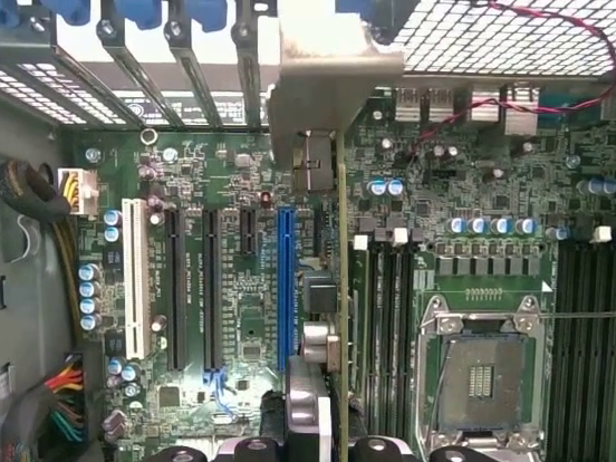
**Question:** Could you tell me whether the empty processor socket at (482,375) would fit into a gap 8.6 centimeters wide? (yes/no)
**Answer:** yes

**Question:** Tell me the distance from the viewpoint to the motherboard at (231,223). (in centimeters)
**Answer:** 24.4 centimeters

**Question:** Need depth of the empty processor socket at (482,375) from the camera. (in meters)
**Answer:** 0.257 meters

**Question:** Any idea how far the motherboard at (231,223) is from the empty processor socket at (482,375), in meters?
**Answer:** 0.171 meters

